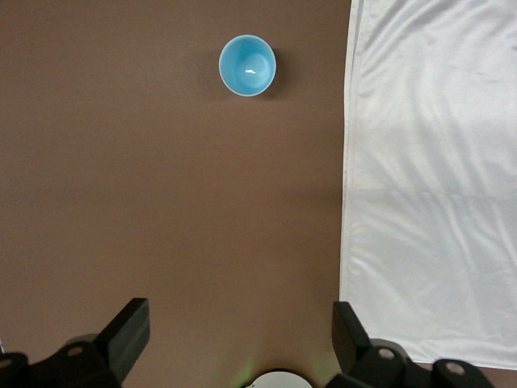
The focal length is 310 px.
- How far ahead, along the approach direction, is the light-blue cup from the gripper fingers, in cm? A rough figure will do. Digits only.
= 35
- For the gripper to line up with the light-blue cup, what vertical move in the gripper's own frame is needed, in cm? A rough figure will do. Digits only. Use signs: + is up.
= 25
